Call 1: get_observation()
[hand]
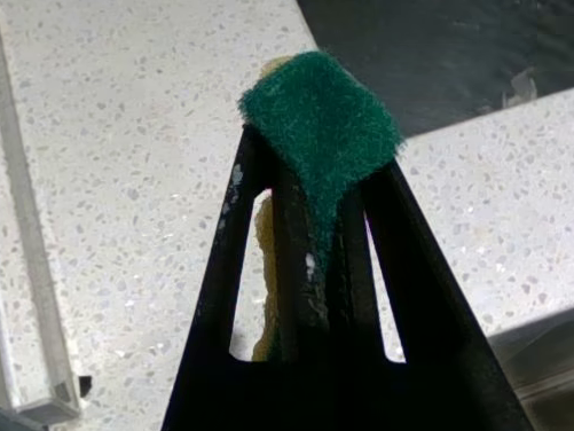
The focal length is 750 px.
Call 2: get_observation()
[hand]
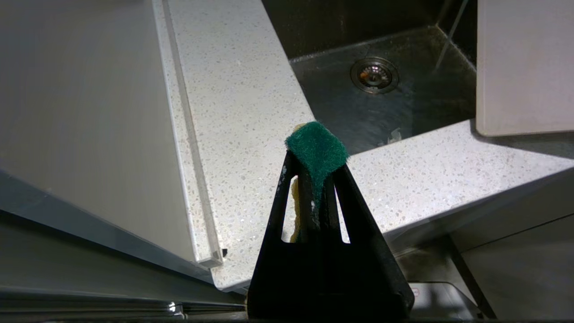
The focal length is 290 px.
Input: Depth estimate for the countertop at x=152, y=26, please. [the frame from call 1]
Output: approximately 38.2 cm
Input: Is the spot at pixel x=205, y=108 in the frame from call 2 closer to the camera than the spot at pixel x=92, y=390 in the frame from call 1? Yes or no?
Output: no
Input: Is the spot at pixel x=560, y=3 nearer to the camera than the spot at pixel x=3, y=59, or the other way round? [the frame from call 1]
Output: the spot at pixel x=3, y=59
